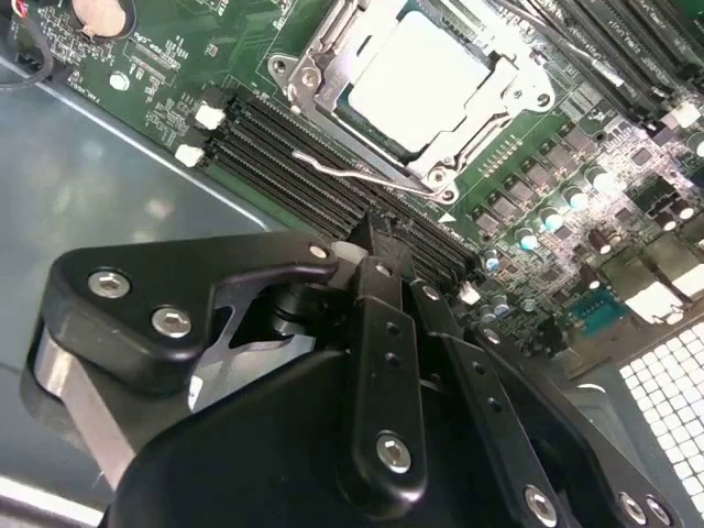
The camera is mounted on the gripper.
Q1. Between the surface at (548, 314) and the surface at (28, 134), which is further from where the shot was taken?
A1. The surface at (548, 314) is the more distant one.

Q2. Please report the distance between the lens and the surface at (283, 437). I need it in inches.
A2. 2.5 inches.

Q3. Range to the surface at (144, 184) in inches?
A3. Depth: 7.8 inches.

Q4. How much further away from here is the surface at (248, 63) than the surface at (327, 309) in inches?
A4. 2.6 inches, approximately.

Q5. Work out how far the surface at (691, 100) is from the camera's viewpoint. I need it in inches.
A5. It's about 6.3 inches away.

